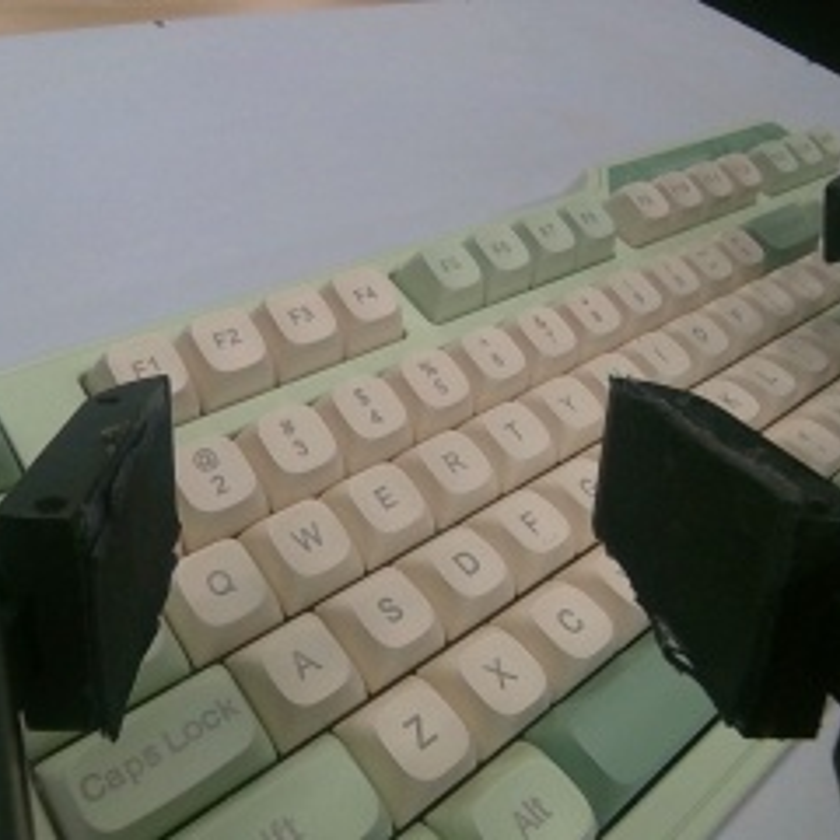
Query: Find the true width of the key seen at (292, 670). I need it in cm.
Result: Around 1.8 cm.
